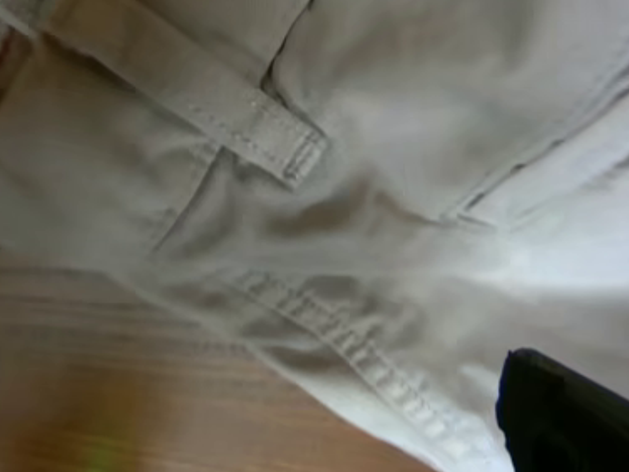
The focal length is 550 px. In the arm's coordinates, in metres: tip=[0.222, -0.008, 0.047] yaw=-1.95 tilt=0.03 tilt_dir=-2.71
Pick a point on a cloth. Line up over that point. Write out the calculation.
Cloth: at (385, 123)
Going straight down, the gripper lands at: (238, 259)
Error right in the image ≈ 0.028 m
Error up in the image ≈ 0.035 m
Image right, in the arm's axes = (cos(yaw), sin(yaw)) = (cos(-1.95), sin(-1.95)) = (-0.370, -0.929)
Image up, in the arm's axes = (-sin(yaw), cos(yaw)) = (0.929, -0.370)
Move = error right × image right + error up × image up = 0.028 × (-0.370, -0.929) + 0.035 × (0.929, -0.370) = (0.022, -0.039) m
Goal = tip + move = (0.222, -0.008) + (0.022, -0.039) = (0.244, -0.047) m
Distance to move = √(0.022² + (-0.039)²) = 0.045 m
Already lined up (within 0.02 m)? 0.045 ≥ 0.02, so no
